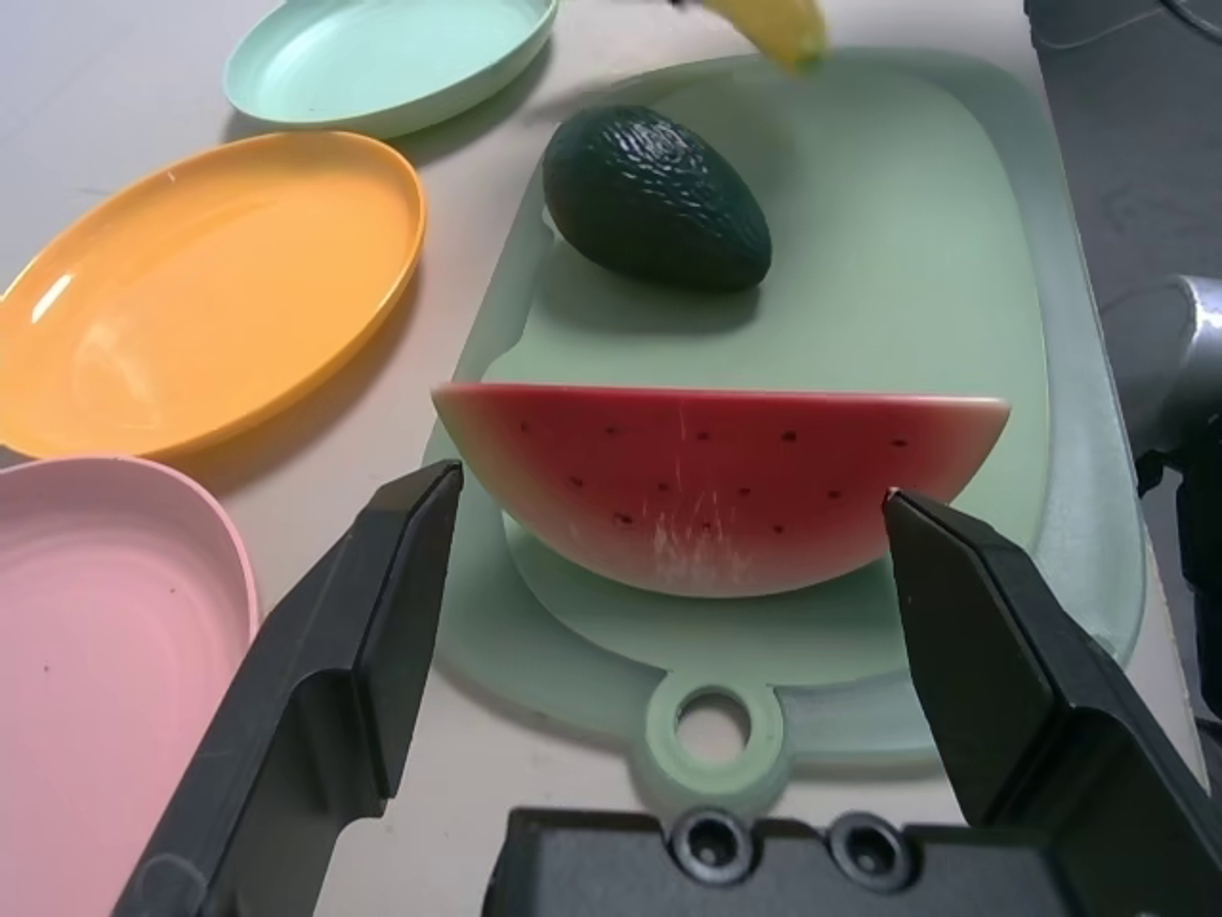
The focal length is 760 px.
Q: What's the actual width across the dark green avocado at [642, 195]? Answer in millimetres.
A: Around 55 mm across.
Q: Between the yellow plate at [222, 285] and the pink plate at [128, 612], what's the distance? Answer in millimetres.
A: Approximately 167 mm.
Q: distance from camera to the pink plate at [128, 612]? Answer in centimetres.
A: Close to 24.9 cm.
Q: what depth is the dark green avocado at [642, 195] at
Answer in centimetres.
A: The depth is 26.3 cm.
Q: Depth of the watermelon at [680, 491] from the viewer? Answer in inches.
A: About 7.2 in from the camera.
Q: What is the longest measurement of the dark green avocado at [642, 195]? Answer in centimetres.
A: Estimated 9.2 cm.
